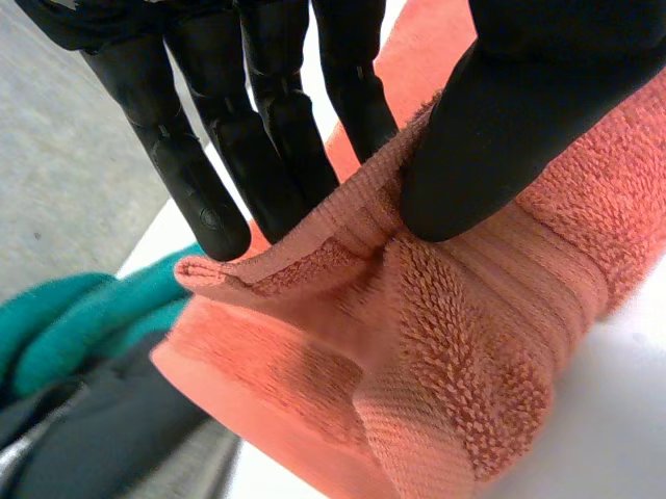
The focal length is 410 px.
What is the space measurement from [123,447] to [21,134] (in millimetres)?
462

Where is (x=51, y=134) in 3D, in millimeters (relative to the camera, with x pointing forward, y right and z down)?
(490, -342, -144)

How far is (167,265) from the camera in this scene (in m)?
0.270

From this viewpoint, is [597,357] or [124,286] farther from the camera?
[124,286]

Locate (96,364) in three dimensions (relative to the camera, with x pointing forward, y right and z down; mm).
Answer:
(315, -185, 87)

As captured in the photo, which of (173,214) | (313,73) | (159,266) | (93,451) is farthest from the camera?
(173,214)

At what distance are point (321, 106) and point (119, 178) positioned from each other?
32.5 centimetres

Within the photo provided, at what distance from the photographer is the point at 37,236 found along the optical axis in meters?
0.490

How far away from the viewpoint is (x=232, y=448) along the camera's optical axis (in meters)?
0.181

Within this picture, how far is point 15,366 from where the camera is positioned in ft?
1.047

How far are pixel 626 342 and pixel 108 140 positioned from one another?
1.922 ft

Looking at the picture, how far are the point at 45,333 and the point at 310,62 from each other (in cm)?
37.1

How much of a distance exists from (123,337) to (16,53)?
39.7cm

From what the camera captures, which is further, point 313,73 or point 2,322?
point 313,73

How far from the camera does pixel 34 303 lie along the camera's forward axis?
0.351 metres

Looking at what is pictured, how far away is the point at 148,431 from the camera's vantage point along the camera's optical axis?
18.0cm

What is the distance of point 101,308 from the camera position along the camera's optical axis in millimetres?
297

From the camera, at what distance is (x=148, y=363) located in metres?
0.225

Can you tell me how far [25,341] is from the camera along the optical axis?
0.328 meters

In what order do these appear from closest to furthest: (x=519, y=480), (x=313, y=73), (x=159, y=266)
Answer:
(x=519, y=480)
(x=159, y=266)
(x=313, y=73)

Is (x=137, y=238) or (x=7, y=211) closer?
(x=7, y=211)

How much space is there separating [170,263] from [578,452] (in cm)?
24.2

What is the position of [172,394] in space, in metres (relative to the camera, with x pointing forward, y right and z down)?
(0.192, -0.076, 0.067)
